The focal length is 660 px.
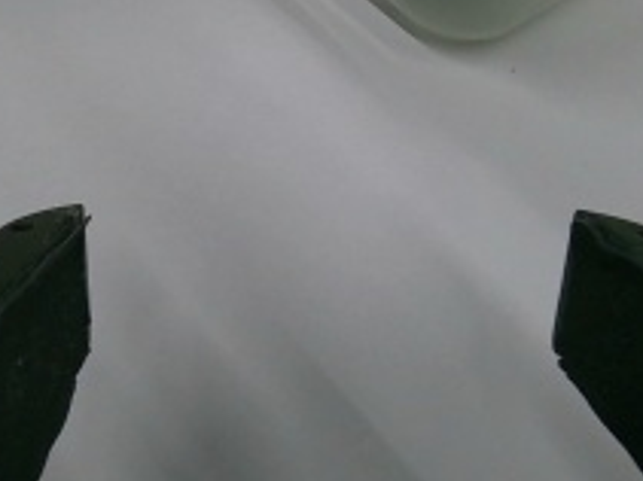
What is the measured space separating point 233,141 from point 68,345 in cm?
9.1

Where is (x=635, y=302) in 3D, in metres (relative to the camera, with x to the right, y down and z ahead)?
(0.038, 0.007, 0.086)

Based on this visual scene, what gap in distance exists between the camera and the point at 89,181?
150 mm

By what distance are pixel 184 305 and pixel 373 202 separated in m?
0.05

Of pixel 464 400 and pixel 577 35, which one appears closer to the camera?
pixel 464 400

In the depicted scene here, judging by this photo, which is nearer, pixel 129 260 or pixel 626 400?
pixel 626 400

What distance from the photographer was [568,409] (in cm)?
14.8

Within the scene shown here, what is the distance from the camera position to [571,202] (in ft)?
0.59

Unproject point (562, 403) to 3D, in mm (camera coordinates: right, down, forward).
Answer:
(50, 34, 148)

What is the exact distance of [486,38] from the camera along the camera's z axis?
0.20m

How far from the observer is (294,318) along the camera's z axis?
144mm

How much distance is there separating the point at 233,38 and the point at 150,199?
0.06 metres

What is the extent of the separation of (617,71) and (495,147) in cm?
6.2

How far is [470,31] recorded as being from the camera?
0.20 meters

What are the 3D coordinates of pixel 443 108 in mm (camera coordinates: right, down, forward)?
(34, -38, 189)

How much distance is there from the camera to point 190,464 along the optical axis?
12.3cm

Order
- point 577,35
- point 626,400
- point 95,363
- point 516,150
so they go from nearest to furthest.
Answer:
point 626,400 → point 95,363 → point 516,150 → point 577,35

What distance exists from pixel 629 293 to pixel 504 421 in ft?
0.21

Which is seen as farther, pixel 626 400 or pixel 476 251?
pixel 476 251

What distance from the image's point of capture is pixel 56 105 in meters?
0.16

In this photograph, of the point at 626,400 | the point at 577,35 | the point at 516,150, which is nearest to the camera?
the point at 626,400

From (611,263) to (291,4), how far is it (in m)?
0.14

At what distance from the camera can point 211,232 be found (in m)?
0.15
